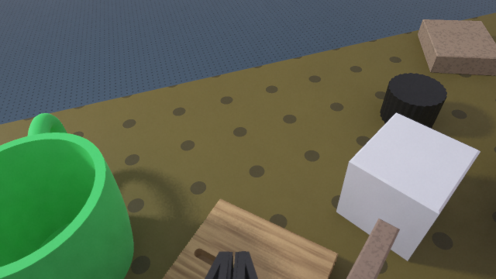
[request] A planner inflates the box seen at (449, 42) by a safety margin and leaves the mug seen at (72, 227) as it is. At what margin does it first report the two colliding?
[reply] 264 mm
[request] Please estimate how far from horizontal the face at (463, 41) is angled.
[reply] 0 degrees
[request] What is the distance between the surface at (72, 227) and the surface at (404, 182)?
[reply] 141 mm
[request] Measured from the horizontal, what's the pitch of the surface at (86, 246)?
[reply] 88 degrees
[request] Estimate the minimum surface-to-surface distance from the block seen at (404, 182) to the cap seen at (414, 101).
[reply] 39 mm
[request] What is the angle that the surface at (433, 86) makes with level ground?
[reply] 0 degrees
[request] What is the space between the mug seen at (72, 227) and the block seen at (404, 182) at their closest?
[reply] 112 mm
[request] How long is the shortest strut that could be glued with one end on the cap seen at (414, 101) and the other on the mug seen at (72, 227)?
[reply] 184 mm
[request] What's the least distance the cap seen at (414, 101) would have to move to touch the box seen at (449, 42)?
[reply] 47 mm
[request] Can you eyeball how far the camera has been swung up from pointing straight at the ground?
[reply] 44 degrees
